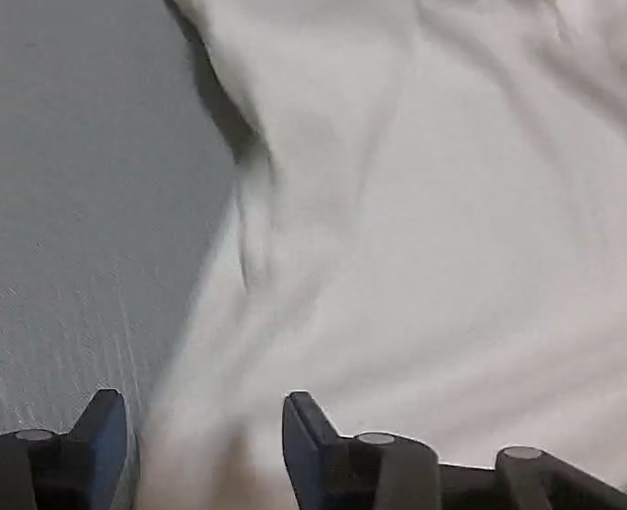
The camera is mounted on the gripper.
1. Straight-line distance, pixel (100, 320) to pixel (320, 367)? I need it in millimeters. No need to be exact.
74 millimeters
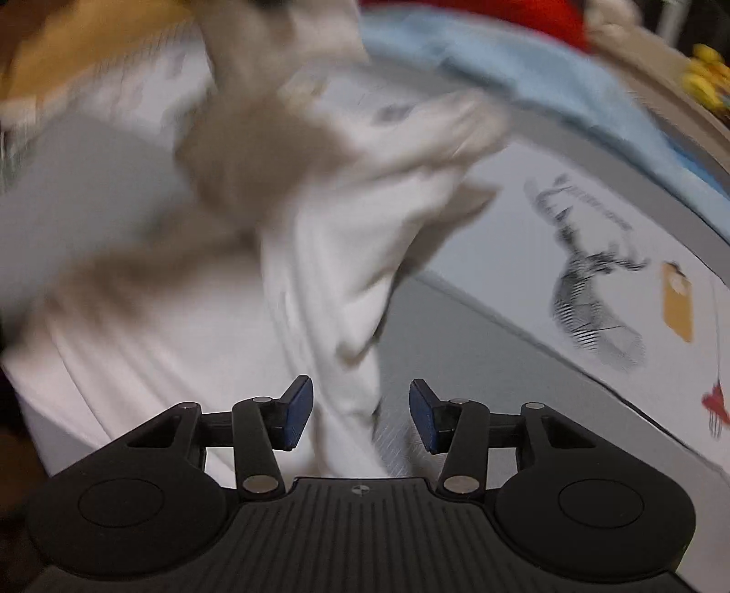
2. Straight-line distance, pixel (577, 128) to pixel (169, 432)? I need it in millimeters. No need to be exact.
675 millimeters
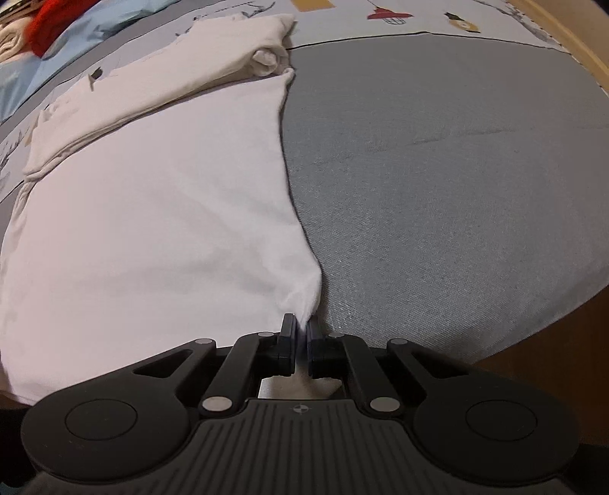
3. Straight-line distance, pixel (184, 206) to pixel (380, 330)? I need it in millimeters. No need to be exact.
177 millimeters
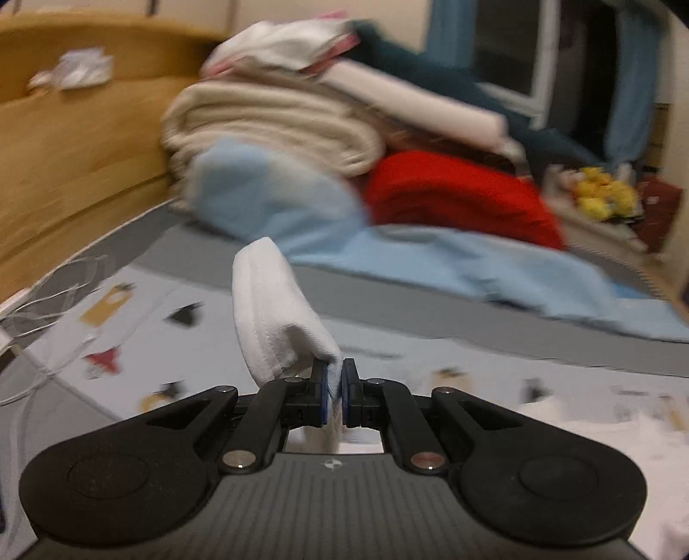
4. Straight-line distance, pixel (399, 408) to pixel (450, 140)? I need it in millimeters. No need to be exact.
794 millimeters
